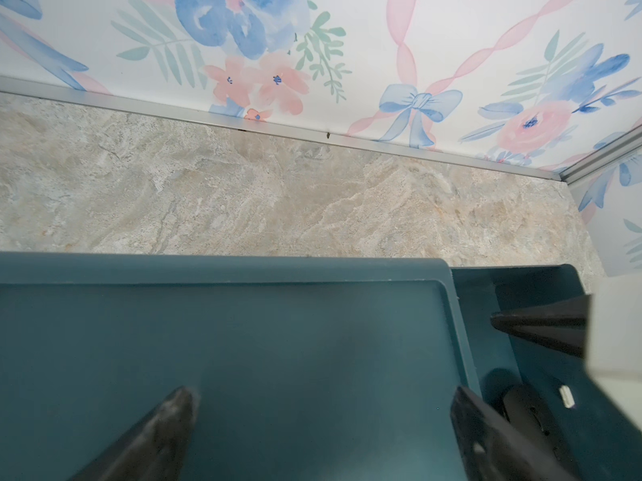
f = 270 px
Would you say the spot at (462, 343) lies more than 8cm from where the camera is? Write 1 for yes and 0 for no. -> 1
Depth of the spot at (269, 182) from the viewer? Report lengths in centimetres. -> 38.8cm
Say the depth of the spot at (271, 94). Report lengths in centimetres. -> 40.8cm
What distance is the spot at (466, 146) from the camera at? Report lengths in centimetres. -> 55.0cm
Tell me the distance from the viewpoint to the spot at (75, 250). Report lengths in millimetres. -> 287mm
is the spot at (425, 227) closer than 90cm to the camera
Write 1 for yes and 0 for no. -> 1
